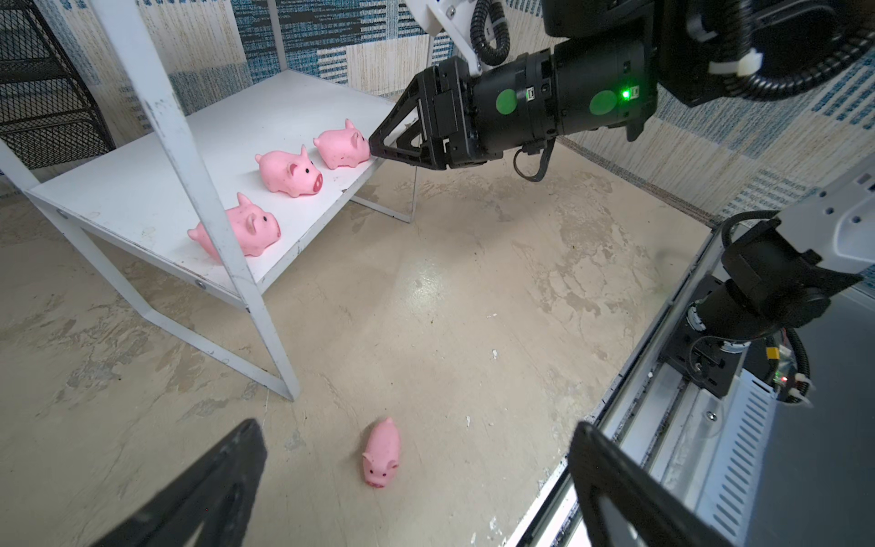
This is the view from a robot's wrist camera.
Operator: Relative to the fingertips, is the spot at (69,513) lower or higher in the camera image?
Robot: In the camera image, the spot at (69,513) appears lower than the fingertips.
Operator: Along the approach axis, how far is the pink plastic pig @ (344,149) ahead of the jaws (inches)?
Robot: Counting only the direction the gripper points, the pink plastic pig @ (344,149) is ahead of the jaw tips by 8.8 inches.
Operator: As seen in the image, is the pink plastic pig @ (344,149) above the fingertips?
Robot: Yes.
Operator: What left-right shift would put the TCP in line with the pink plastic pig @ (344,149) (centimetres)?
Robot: The lateral shift required before the jaws line up with the pink plastic pig @ (344,149) is 6.2 centimetres left.
